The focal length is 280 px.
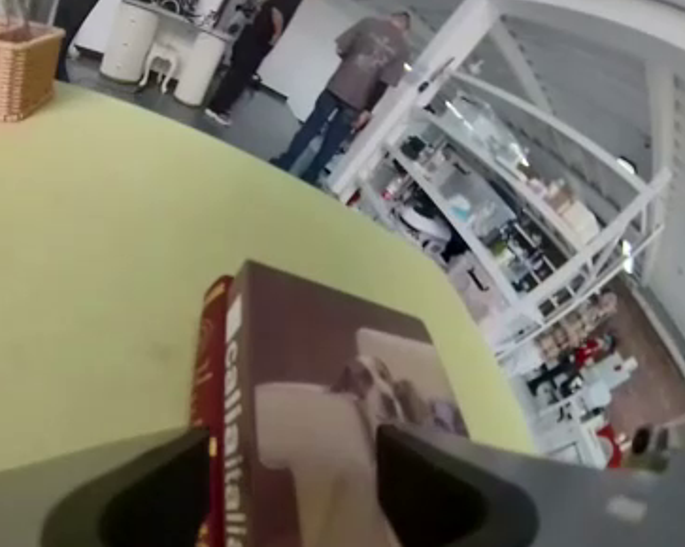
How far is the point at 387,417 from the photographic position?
13.4 cm

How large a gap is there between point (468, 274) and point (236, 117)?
2946mm

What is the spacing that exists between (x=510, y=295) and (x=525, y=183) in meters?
0.637

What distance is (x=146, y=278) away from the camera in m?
0.190

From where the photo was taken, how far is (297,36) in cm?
439.2

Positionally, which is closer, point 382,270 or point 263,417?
point 263,417

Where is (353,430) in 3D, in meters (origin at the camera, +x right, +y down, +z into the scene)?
(0.007, 0.068, 0.114)

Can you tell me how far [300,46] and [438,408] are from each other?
6210mm

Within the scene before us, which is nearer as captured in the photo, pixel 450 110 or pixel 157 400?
pixel 157 400

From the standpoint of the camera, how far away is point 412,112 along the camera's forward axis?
98.36 inches

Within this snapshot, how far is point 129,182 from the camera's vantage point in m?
0.240

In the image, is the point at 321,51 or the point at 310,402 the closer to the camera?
the point at 310,402

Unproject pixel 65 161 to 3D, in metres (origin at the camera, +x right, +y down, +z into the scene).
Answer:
(-0.272, -0.121, 0.195)

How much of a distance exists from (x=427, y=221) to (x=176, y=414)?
2190mm

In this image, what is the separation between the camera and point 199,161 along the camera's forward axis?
35.0cm

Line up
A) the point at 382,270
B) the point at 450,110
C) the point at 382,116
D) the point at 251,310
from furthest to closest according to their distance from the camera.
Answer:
the point at 382,116 → the point at 450,110 → the point at 382,270 → the point at 251,310

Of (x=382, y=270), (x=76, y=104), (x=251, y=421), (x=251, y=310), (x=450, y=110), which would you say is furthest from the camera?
(x=450, y=110)

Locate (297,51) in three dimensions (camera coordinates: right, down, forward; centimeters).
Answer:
(-69.1, -419.4, 459.3)

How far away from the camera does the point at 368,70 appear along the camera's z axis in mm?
1904

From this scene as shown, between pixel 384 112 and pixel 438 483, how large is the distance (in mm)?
3003

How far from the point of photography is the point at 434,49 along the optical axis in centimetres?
224.4

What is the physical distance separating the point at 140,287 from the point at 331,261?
0.258 meters

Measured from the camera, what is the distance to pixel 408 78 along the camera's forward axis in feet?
7.958
